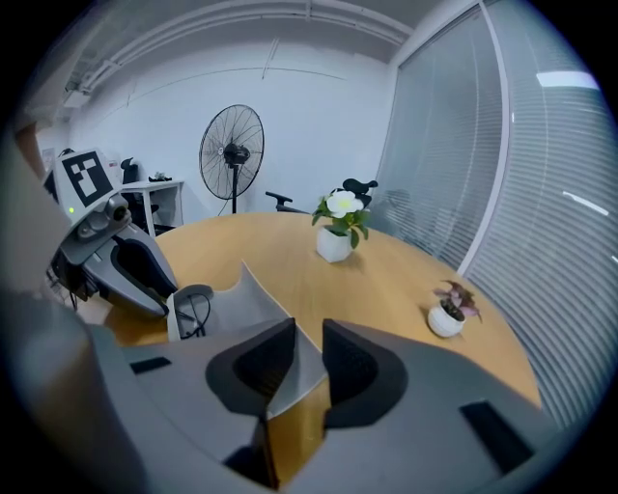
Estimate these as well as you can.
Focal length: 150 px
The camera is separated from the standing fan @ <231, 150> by 37.4 inches.
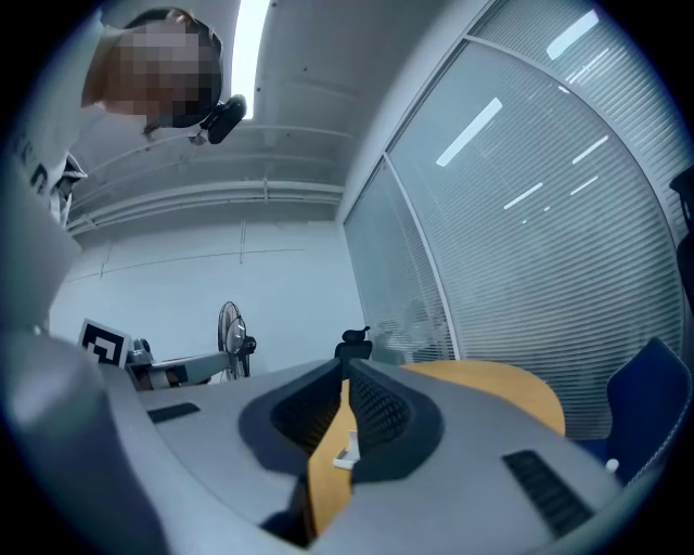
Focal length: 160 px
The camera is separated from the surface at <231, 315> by 47.8 inches.
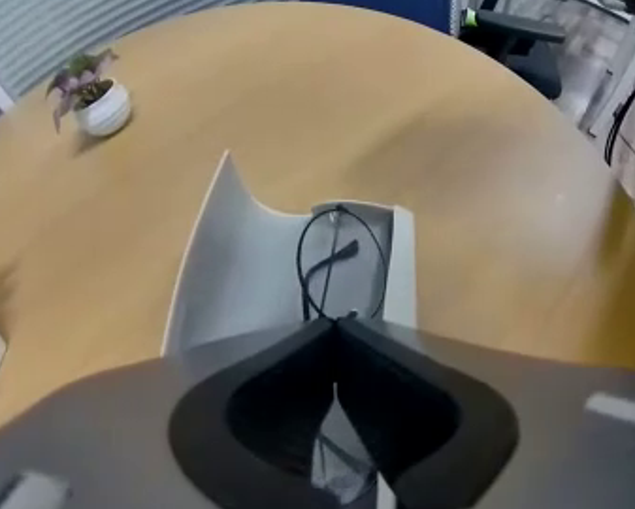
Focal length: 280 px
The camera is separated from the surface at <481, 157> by 7.3 inches.
